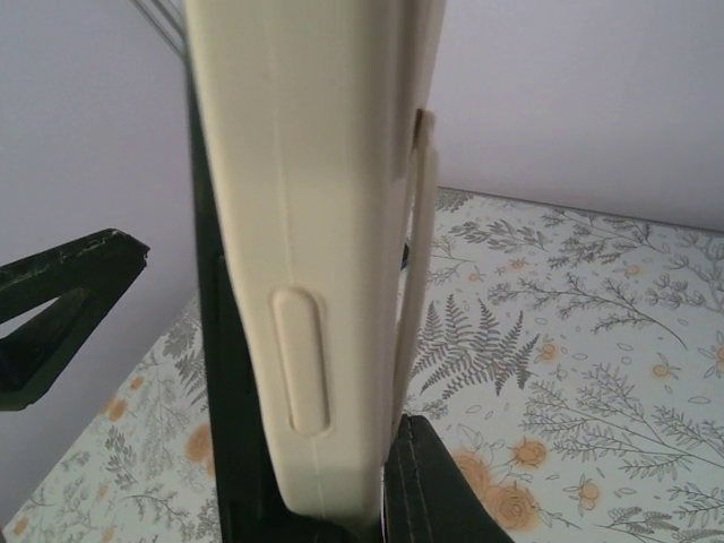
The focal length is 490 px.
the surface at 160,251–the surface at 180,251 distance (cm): 2.9
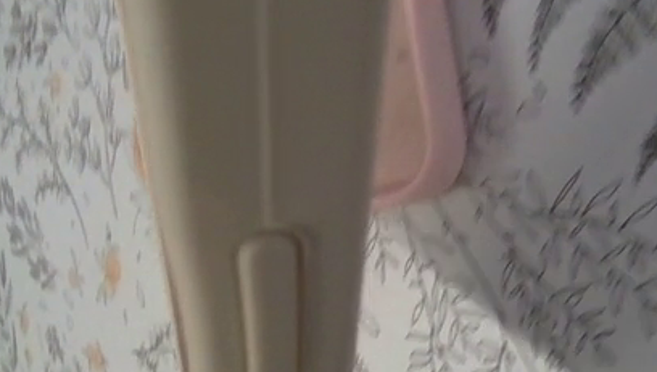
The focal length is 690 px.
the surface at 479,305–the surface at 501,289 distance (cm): 0.7
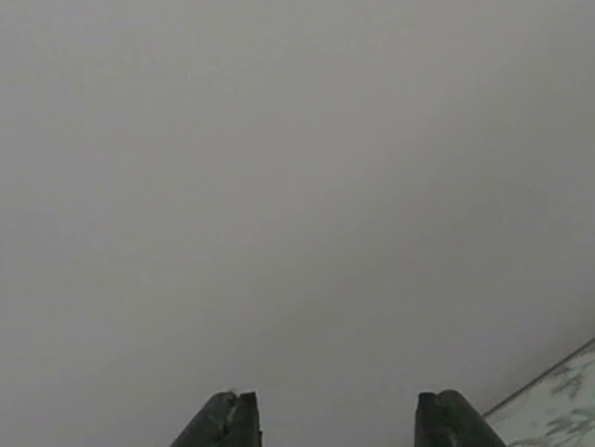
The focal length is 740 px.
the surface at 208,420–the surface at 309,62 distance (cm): 26.7
